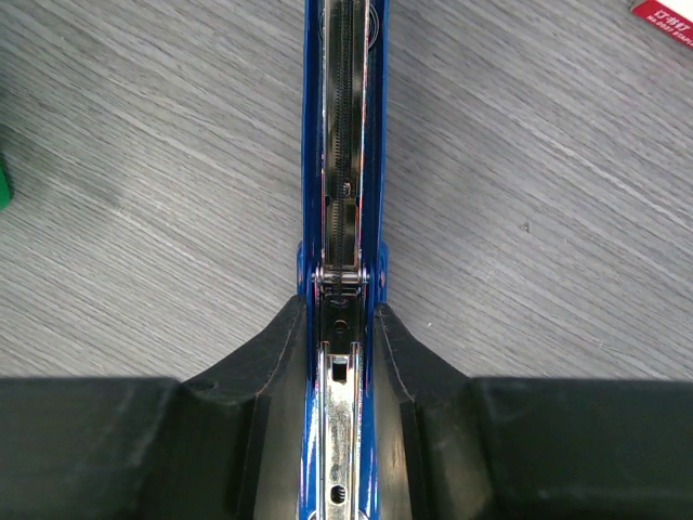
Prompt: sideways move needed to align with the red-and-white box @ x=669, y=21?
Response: right 9.9 cm

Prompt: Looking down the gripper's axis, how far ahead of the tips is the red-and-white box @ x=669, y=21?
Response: about 5.5 cm

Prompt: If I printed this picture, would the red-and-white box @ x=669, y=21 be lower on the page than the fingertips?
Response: no

